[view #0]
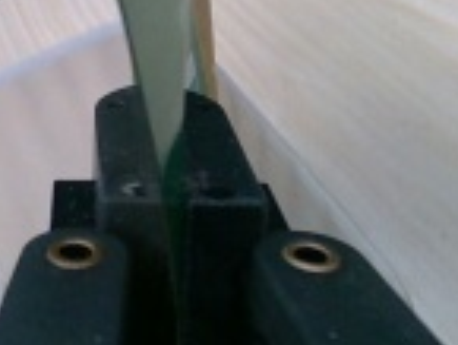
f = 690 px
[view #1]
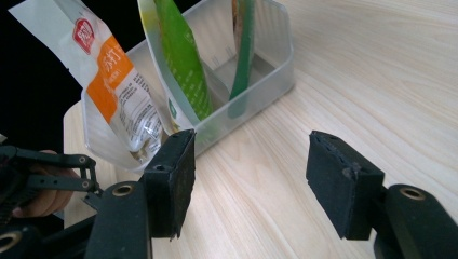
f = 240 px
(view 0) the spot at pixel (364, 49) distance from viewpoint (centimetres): 33.4
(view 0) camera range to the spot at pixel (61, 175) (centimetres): 25.0
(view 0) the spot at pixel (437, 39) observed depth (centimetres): 33.3
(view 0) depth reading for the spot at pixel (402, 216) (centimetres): 27.9
